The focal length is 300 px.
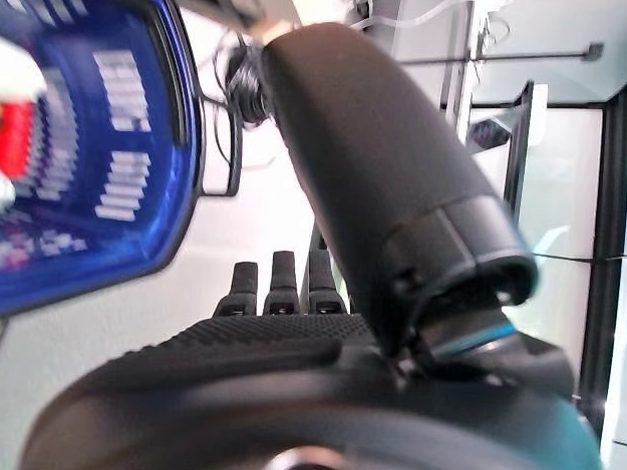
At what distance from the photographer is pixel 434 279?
2.03 inches

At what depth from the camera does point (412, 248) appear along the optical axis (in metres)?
0.05

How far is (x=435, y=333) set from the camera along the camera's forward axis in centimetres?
5.7

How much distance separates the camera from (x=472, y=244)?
5.2cm

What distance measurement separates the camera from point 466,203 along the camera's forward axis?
55 millimetres

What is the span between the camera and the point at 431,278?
0.05 metres
